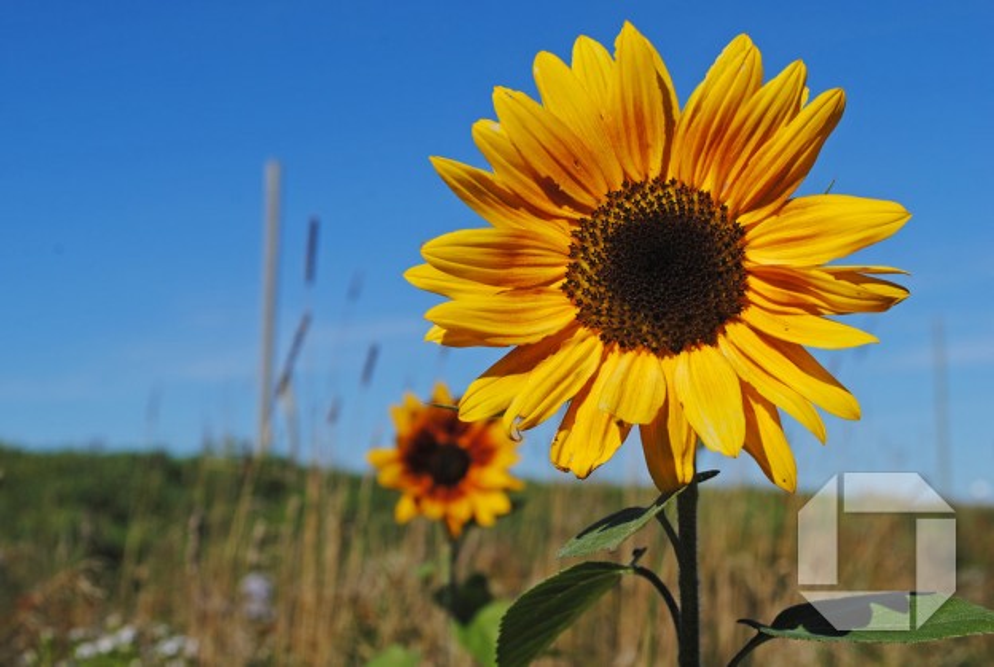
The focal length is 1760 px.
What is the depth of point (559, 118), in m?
0.562
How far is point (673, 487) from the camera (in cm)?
52.2
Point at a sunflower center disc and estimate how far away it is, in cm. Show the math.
Position in the image: (657, 268)
Edges: (566, 279), (743, 258)
Size in the image = √((743 - 566)² + (279 - 258)²) = 178 px
Actual size ≈ 5.7 cm
Depth = focal length × actual size / size in the image = 1760 × 5.7 / 178 = 56.4 cm
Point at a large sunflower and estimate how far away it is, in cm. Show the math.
Position in the image: (655, 258)
Edges: (435, 167), (875, 339)
Size in the image = √((875 - 435)² + (339 - 167)²) = 472 px
Actual size ≈ 15.0 cm
Depth = focal length × actual size / size in the image = 1760 × 15.0 / 472 = 55.9 cm
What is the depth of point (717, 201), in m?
0.568
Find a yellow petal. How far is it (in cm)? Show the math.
Position in the image: (822, 230)
Edges: (746, 245), (910, 214)
Size in the image = √((910 - 746)² + (245 - 214)²) = 167 px
Actual size ≈ 5.2 cm
Depth = focal length × actual size / size in the image = 1760 × 5.2 / 167 = 54.8 cm
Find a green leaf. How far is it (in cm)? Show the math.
Position in the image: (620, 524)
Edges: (558, 556), (717, 471)
Size in the image = √((717 - 558)² + (556 - 471)²) = 180 px
Actual size ≈ 5.2 cm
Depth = focal length × actual size / size in the image = 1760 × 5.2 / 180 = 50.8 cm
